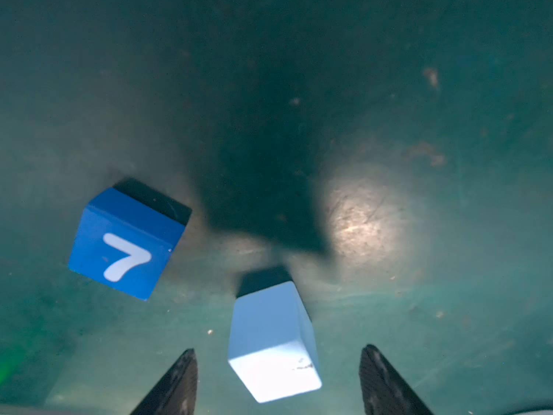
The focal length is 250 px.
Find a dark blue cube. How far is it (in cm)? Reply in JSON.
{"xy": [127, 242], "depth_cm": 8.5}
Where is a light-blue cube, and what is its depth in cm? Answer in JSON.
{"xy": [268, 332], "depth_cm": 9.5}
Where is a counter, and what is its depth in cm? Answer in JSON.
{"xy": [465, 87], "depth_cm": 7.8}
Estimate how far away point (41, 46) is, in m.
0.071
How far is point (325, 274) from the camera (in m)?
0.112
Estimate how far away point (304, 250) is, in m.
0.105
